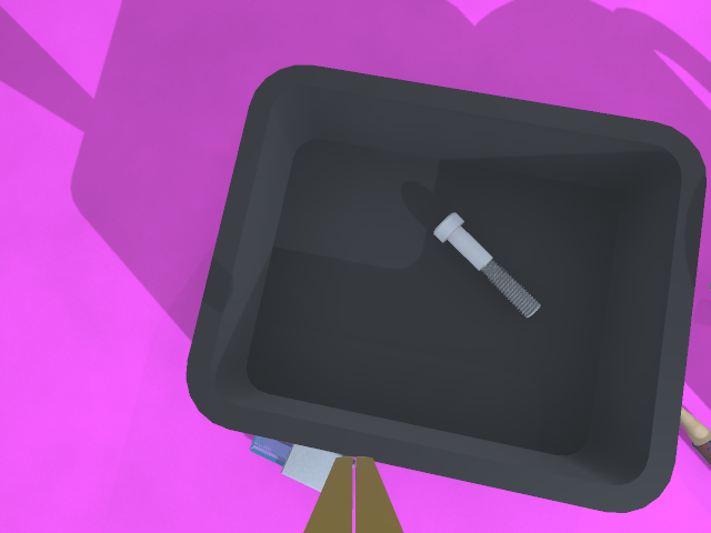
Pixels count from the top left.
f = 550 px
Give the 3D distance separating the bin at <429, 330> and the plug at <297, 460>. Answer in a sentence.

A string stretched from the bin at <429, 330> to the plug at <297, 460> would measure 7.3 cm.

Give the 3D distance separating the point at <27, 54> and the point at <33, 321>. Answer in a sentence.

A string stretched from the point at <27, 54> to the point at <33, 321> would measure 12.5 cm.

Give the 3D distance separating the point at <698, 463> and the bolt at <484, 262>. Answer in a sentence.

A string stretched from the point at <698, 463> to the bolt at <484, 262> would measure 11.4 cm.

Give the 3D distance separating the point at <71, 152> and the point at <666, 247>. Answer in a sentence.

A string stretched from the point at <71, 152> to the point at <666, 247> would measure 24.4 cm.

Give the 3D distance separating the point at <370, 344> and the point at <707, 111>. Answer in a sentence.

A string stretched from the point at <370, 344> to the point at <707, 111> would measure 17.6 cm.

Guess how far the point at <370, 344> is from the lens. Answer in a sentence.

From the viewpoint of this photo, the point at <370, 344> is 22.4 cm away.

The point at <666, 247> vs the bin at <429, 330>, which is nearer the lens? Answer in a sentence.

Of the point at <666, 247> and the bin at <429, 330>, the one in front from the camera's view is the point at <666, 247>.

